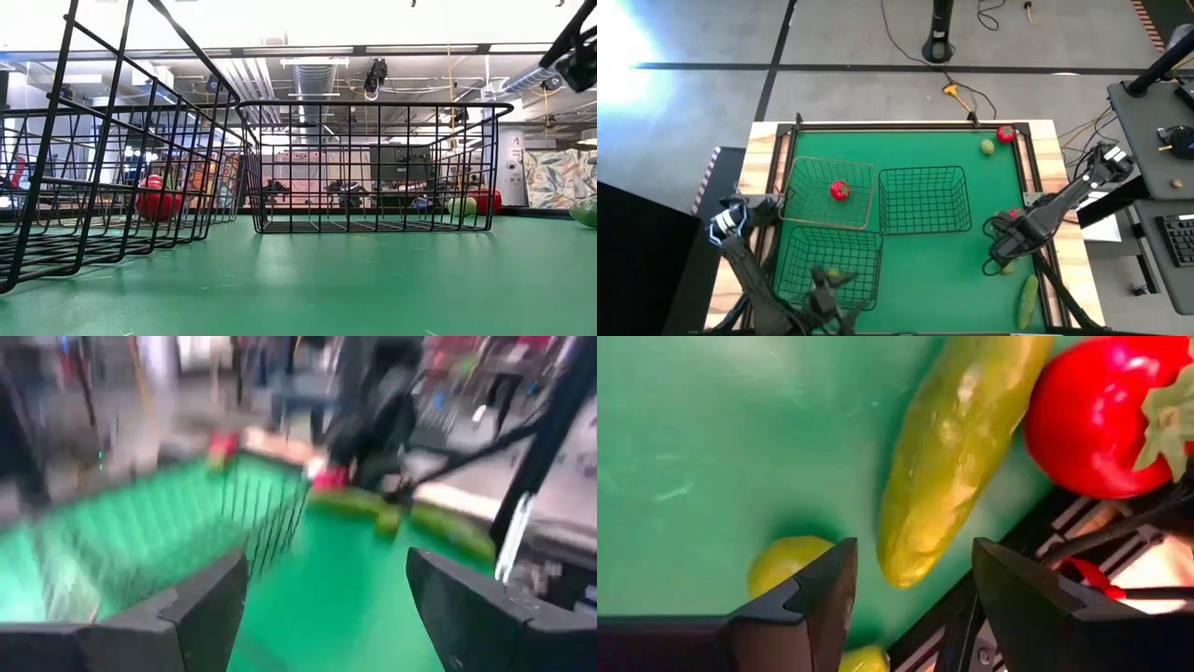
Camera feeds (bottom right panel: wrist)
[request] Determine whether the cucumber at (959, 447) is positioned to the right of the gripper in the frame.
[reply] yes
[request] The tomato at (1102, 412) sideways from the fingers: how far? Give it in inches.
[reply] right 3 in
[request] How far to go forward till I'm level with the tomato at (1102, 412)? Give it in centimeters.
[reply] roughly 3 cm
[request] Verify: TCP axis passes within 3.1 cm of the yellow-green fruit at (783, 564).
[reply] no
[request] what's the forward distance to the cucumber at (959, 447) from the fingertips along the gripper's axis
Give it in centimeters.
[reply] roughly 4 cm
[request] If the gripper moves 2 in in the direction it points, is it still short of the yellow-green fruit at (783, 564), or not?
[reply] no
